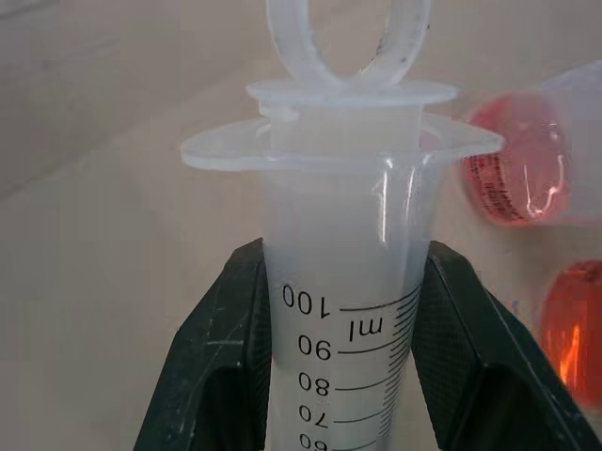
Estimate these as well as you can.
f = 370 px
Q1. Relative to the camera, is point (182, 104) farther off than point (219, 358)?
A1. yes

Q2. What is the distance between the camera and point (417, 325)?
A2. 8.3 centimeters

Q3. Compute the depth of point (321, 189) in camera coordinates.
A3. 6.4 centimeters

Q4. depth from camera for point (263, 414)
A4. 7.2 centimeters

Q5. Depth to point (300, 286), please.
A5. 7.2 centimeters

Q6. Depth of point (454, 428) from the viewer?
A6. 6.4 centimeters

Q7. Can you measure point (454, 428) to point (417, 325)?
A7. 2.3 centimeters

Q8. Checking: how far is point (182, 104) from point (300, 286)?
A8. 7.8 centimeters

